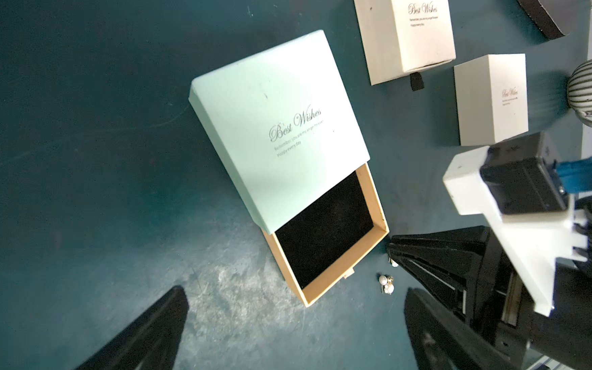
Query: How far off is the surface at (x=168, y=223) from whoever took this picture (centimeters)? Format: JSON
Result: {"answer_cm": 14.1}
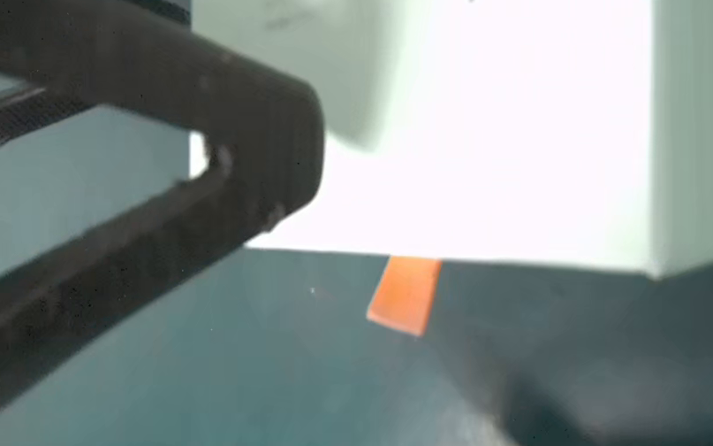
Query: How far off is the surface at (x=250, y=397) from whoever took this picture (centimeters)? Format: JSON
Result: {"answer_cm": 16.9}
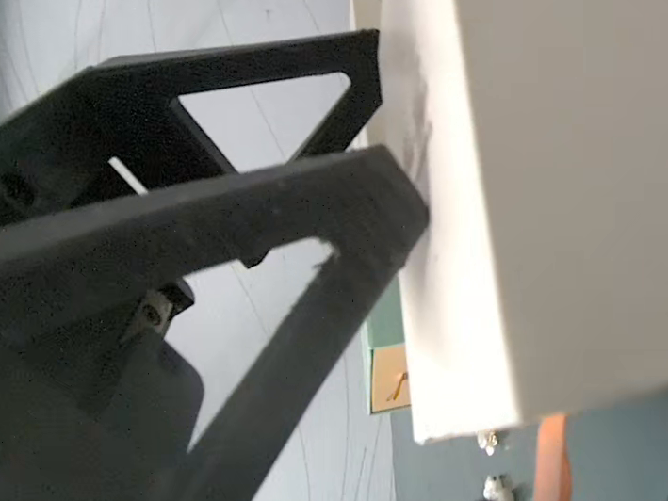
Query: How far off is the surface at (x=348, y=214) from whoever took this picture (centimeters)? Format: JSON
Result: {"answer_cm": 10.6}
